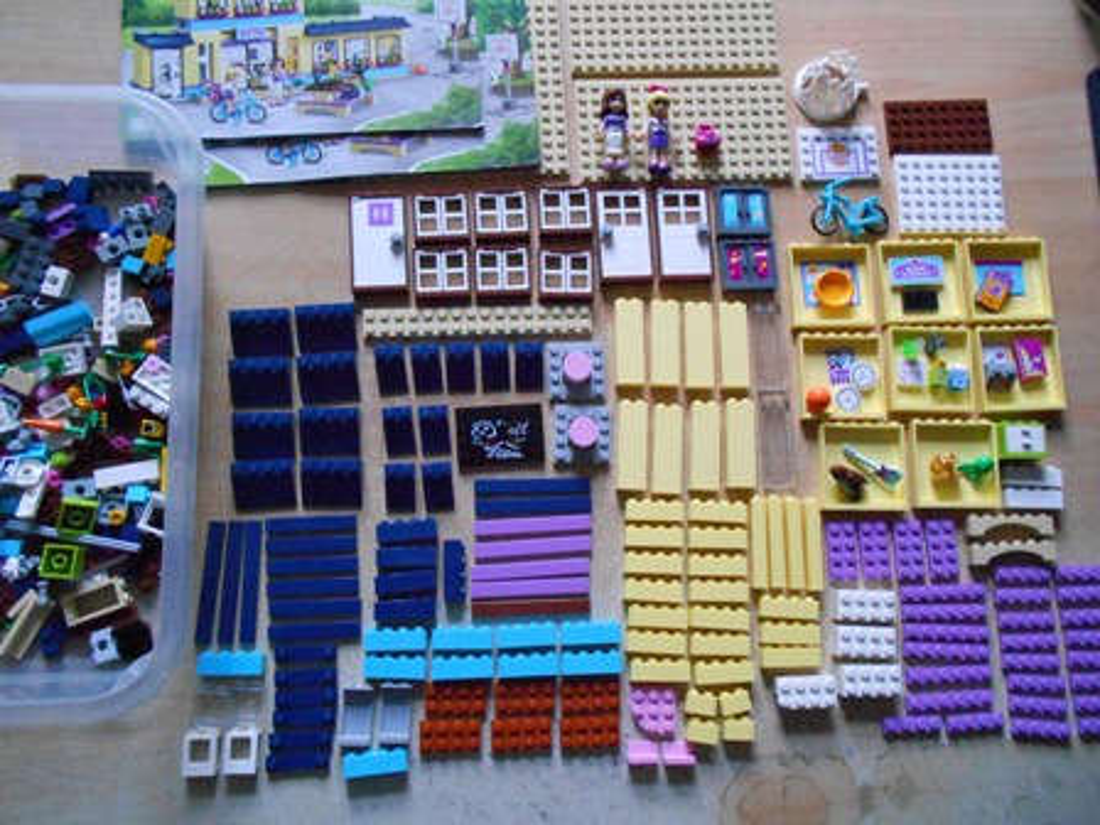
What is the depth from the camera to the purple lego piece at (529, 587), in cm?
44.6
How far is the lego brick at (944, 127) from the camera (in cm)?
49.9
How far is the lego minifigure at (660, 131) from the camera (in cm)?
48.1
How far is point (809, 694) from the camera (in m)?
0.435
